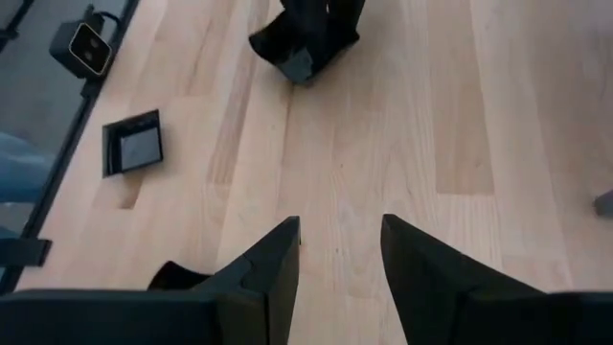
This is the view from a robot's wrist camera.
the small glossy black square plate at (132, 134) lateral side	left
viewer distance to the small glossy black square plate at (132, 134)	31.9 centimeters
